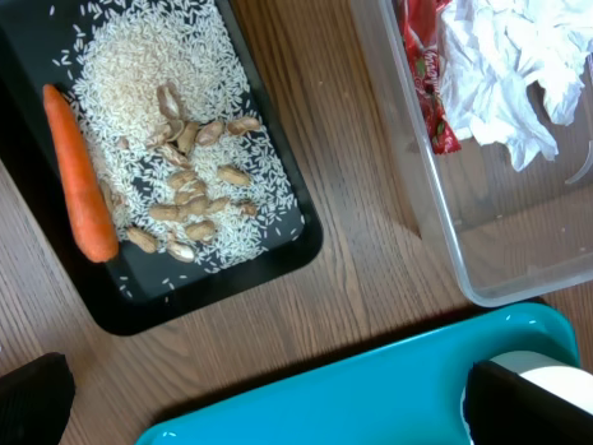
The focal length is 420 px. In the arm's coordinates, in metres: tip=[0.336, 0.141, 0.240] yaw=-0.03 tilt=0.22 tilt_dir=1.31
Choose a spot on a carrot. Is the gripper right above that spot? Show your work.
Carrot: pixel (92, 223)
Where the gripper would land: (254, 200)
Error right in the picture ≈ -0.121 m
Error up in the picture ≈ -0.015 m
Picture right, in the arm's axes = (cos(yaw), sin(yaw)) = (cos(-0.03), sin(-0.03)) = (1.000, -0.030)
Picture up, in the arm's axes = (-sin(yaw), cos(yaw)) = (0.030, 1.000)
Move = error right * picture right + error up * picture up = -0.121 * (1.000, -0.030) + (-0.015) * (0.030, 1.000) = (-0.121, -0.011) m
Target = tip + move = (0.336, 0.141) + (-0.121, -0.011) = (0.215, 0.130) m
Length of the move = sqrt((-0.121)^2 + (-0.011)^2) = 0.121 m
Lined up (within 0.02 m)? 0.121 >= 0.02, so no
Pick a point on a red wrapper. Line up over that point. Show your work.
Red wrapper: pixel (417, 51)
Where the gripper would land: (254, 200)
Error right in the picture ≈ 0.107 m
Error up in the picture ≈ 0.107 m
Picture right, in the arm's axes = (cos(yaw), sin(yaw)) = (cos(-0.03), sin(-0.03)) = (1.000, -0.030)
Picture up, in the arm's axes = (-sin(yaw), cos(yaw)) = (0.030, 1.000)
Move = error right * picture right + error up * picture up = 0.107 * (1.000, -0.030) + 0.107 * (0.030, 1.000) = (0.110, 0.104) m
Target = tip + move = (0.336, 0.141) + (0.110, 0.104) = (0.446, 0.245) m
Length of the move = sqrt(0.110^2 + 0.104^2) = 0.151 m
Lined up already (within 0.02 m)? 0.151 >= 0.02, so no
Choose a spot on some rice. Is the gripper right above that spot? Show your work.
Rice: pixel (160, 43)
Where the gripper would land: (254, 200)
Error right in the picture ≈ -0.067 m
Error up in the picture ≈ 0.115 m
Picture right, in the arm's axes = (cos(yaw), sin(yaw)) = (cos(-0.03), sin(-0.03)) = (1.000, -0.030)
Picture up, in the arm's axes = (-sin(yaw), cos(yaw)) = (0.030, 1.000)
Move = error right * picture right + error up * picture up = -0.067 * (1.000, -0.030) + 0.115 * (0.030, 1.000) = (-0.064, 0.117) m
Target = tip + move = (0.336, 0.141) + (-0.064, 0.117) = (0.272, 0.258) m
Length of the move = sqrt((-0.064)^2 + 0.117^2) = 0.133 m
Lined up (within 0.02 m)? 0.133 >= 0.02, so no
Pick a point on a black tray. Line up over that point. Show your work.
Black tray: pixel (1, 88)
Where the gripper would land: (254, 200)
Error right in the picture ≈ -0.185 m
Error up in the picture ≈ 0.084 m
Picture right, in the arm's axes = (cos(yaw), sin(yaw)) = (cos(-0.03), sin(-0.03)) = (1.000, -0.030)
Picture up, in the arm's axes = (-sin(yaw), cos(yaw)) = (0.030, 1.000)
Move = error right * picture right + error up * picture up = -0.185 * (1.000, -0.030) + 0.084 * (0.030, 1.000) = (-0.182, 0.090) m
Target = tip + move = (0.336, 0.141) + (-0.182, 0.090) = (0.154, 0.231) m
Length of the move = sqrt((-0.182)^2 + 0.090^2) = 0.203 m
Lined up already (within 0.02 m)? 0.203 >= 0.02, so no
